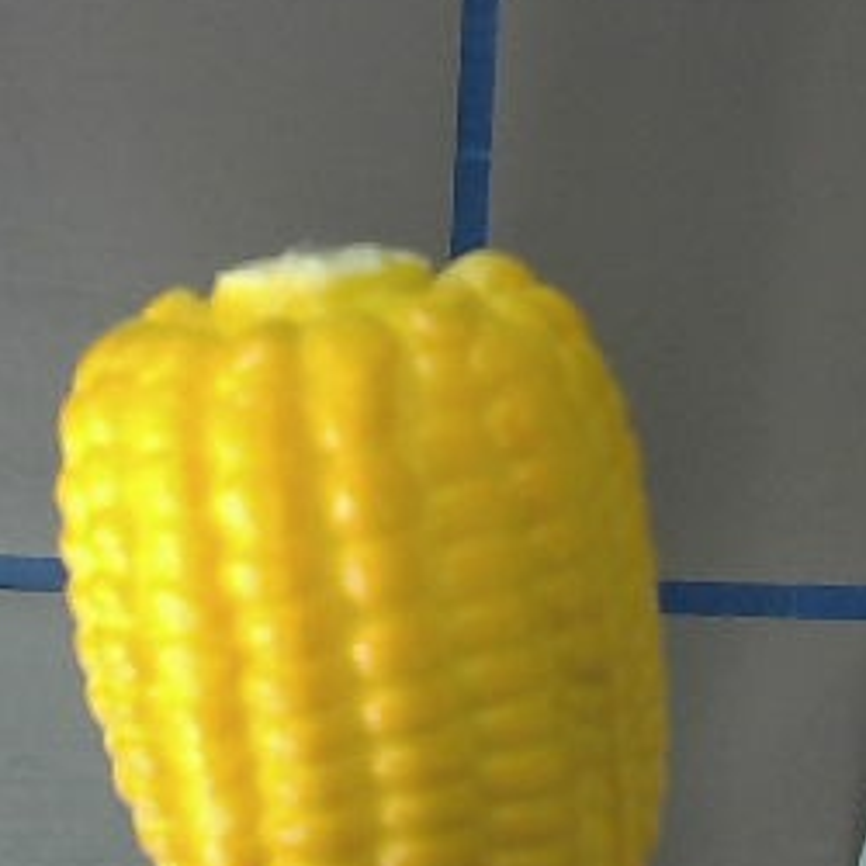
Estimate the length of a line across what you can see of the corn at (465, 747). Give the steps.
Actual size: about 4.8 cm
Opposite edges: (126, 796), (664, 719)
Size in the image = sqrt((664 - 126)^2 + (796 - 719)^2) = 543 px
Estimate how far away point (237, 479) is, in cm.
12.6
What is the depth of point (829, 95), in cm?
43.3
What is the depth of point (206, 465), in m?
0.127
